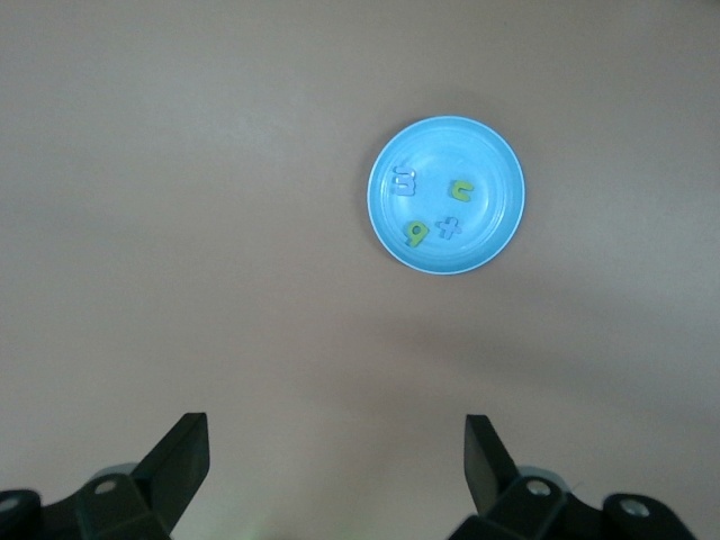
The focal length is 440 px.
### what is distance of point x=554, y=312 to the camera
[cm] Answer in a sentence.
The range from the camera to point x=554, y=312 is 60.4 cm.

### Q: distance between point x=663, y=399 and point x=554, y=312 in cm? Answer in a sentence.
The 3D distance between point x=663, y=399 and point x=554, y=312 comes to 21.0 cm.

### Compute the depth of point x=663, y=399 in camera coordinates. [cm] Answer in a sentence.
From the viewpoint of this photo, point x=663, y=399 is 62.1 cm away.

